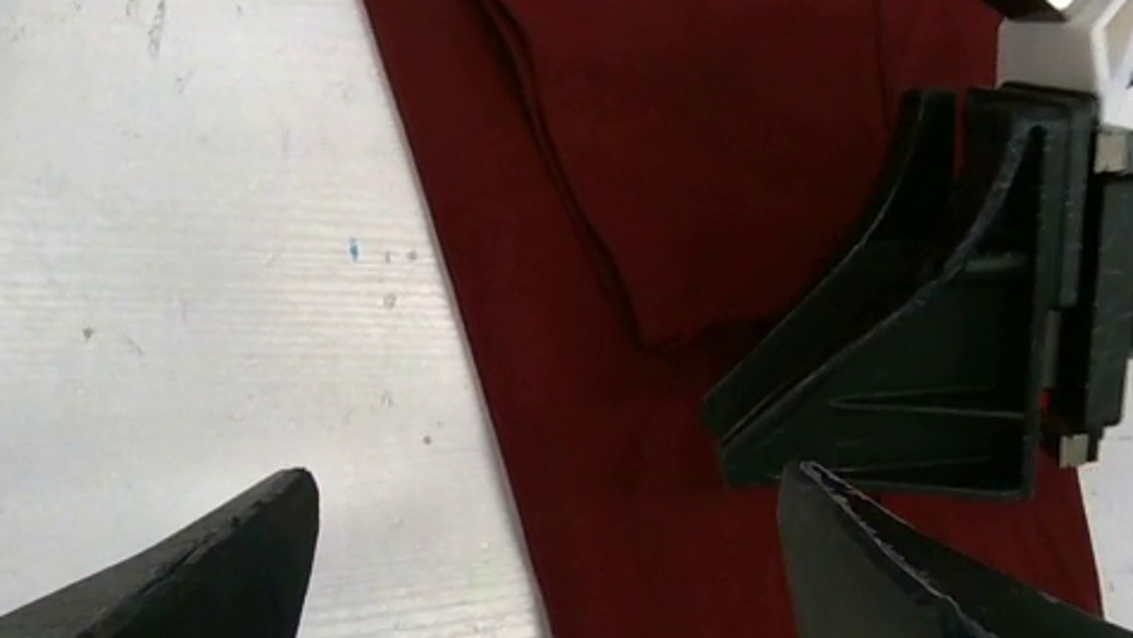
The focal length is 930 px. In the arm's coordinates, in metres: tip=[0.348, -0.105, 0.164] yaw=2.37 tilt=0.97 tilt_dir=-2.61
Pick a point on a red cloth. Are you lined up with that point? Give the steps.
Red cloth: pixel (658, 10)
Going straight down, the gripper lands at: (387, 440)
Error right in the picture: about 0.090 m
Error up in the picture: about 0.150 m
Picture right, in the arm's axes = (cos(yaw), sin(yaw)) = (cos(2.37), sin(2.37)) = (-0.717, 0.697)
Picture up, in the arm's axes = (-sin(yaw), cos(yaw)) = (-0.697, -0.717)
Move = error right * picture right + error up * picture up = 0.090 * (-0.717, 0.697) + 0.150 * (-0.697, -0.717) = (-0.169, -0.045) m
Goal = tip + move = (0.348, -0.105) + (-0.169, -0.045) = (0.179, -0.150) m
Length of the move = sqrt((-0.169)^2 + (-0.045)^2) = 0.175 m
Lined up (within 0.02 m)? 0.175 >= 0.02, so no
